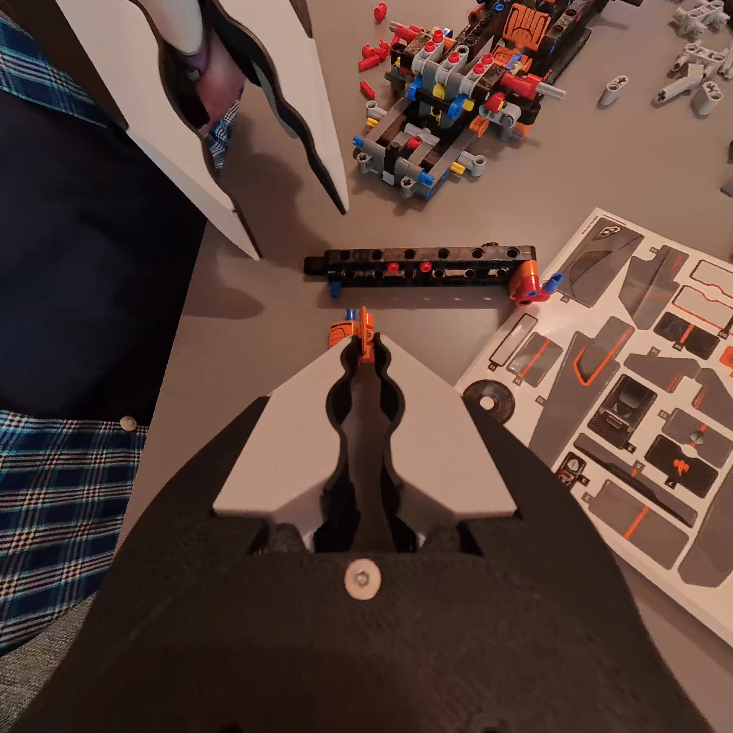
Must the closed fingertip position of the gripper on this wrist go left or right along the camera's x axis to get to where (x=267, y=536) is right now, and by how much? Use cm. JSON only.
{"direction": "left", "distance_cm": 2.0}

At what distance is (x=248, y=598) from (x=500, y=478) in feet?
0.18

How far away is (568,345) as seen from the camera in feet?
0.49

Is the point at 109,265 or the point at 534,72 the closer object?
the point at 109,265

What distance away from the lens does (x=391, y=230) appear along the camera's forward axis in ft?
0.60

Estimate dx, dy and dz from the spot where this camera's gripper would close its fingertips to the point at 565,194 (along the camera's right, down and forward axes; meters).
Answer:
(0.115, -0.085, 0.026)

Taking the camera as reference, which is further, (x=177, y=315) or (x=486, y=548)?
(x=177, y=315)

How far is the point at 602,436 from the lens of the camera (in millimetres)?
135

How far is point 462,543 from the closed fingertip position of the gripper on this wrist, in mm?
106

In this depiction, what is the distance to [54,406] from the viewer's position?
152mm

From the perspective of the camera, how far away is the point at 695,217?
0.544ft

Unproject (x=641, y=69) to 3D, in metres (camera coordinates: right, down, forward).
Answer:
(0.177, -0.191, 0.198)

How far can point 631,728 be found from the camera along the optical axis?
3.7 centimetres

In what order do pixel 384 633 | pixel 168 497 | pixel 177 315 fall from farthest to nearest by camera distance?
1. pixel 177 315
2. pixel 168 497
3. pixel 384 633

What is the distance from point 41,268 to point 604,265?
0.27m

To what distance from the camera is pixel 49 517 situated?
0.501 ft

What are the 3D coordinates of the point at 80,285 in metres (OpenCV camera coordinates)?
(-0.140, -0.039, 0.150)

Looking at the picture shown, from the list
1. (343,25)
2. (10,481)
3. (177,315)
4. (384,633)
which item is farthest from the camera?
(343,25)

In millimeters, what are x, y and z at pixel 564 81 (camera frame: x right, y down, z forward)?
(130, -188, 202)

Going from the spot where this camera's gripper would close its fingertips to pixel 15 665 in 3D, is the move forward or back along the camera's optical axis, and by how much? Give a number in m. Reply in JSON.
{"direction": "forward", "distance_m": 0.674}

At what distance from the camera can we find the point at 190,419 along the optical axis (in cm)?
16.3

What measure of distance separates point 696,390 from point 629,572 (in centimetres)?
8.4

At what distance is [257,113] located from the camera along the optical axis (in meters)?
0.22

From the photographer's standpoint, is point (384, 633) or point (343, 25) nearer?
point (384, 633)

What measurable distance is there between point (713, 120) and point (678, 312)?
0.13 m

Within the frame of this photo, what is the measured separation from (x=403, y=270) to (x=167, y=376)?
14.2cm

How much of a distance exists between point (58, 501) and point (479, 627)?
208 millimetres
